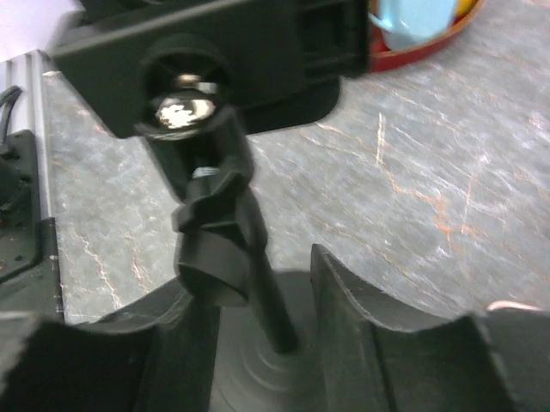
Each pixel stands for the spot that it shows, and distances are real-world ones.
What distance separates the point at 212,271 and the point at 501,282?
229 mm

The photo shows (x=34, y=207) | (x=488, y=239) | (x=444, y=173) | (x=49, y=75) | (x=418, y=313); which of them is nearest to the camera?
(x=418, y=313)

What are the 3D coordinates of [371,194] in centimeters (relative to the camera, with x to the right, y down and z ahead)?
(8.3, -1.1, 28.4)

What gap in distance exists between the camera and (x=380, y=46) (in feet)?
1.24

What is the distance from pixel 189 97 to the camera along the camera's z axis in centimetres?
8.8

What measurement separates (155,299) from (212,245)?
0.074ft

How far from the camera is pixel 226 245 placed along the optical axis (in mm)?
85

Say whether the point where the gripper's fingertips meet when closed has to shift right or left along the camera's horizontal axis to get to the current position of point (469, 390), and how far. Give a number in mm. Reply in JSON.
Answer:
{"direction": "right", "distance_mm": 25}

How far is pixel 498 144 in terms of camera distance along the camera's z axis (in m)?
0.29

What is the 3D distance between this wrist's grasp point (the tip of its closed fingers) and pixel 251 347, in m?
0.10

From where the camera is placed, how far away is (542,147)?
0.28 meters

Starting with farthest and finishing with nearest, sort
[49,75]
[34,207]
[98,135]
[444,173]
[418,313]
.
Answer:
[49,75]
[98,135]
[34,207]
[444,173]
[418,313]

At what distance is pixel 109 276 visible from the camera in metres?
0.28

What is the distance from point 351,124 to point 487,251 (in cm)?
16.5

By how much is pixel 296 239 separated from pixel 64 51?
0.676 feet

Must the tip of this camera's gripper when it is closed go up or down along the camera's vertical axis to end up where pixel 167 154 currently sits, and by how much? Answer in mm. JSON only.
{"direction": "up", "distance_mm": 34}

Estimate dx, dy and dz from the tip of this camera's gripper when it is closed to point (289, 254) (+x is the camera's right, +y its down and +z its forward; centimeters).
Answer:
(1.4, 1.7, 11.7)

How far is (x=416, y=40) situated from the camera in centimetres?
34.7

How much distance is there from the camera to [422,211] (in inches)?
10.55

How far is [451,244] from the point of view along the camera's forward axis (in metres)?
0.25

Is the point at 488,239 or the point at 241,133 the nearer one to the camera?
the point at 241,133

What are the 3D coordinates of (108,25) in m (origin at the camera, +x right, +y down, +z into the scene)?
(-0.048, -0.053, 0.096)

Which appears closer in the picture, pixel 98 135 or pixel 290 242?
pixel 290 242

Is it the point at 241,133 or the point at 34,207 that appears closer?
the point at 241,133

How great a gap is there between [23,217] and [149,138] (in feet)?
1.05

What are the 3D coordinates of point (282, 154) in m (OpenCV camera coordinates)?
(0.009, -0.050, 0.325)

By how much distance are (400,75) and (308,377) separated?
315 mm
